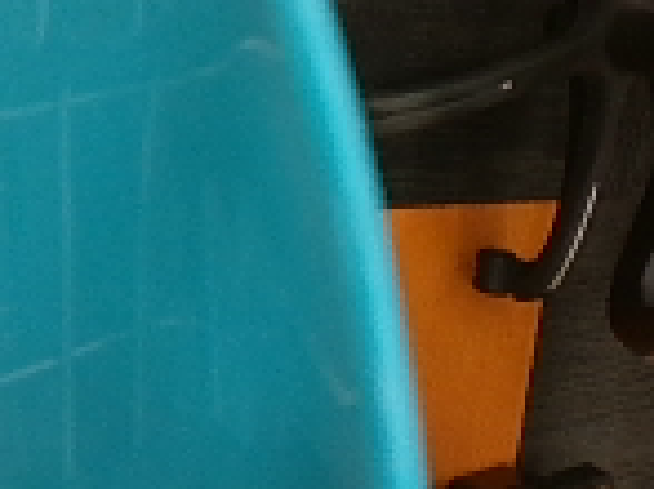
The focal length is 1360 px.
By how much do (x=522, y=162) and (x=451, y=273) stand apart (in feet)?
0.535

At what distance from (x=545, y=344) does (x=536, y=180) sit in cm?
22.9

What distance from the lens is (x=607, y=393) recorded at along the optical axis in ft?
6.168

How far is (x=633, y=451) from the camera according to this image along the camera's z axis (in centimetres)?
195.3

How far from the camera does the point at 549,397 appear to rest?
1.802 meters

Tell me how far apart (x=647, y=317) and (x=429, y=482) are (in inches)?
20.24

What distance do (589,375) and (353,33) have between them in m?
0.658

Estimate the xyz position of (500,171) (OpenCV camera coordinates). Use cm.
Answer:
(20.7, -8.8, 162.6)

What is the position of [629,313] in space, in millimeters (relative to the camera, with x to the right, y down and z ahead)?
(284, 64, 1297)

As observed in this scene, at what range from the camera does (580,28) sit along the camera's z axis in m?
1.446

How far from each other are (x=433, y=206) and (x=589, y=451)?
50.6 centimetres

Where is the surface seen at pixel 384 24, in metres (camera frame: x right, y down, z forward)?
(0.063, -0.237, 1.451)

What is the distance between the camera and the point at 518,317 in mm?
1721

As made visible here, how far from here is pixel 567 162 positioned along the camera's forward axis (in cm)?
153.3

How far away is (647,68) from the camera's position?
4.707 feet

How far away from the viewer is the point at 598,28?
144.9 cm

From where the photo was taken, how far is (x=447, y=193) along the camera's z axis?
1.583 m
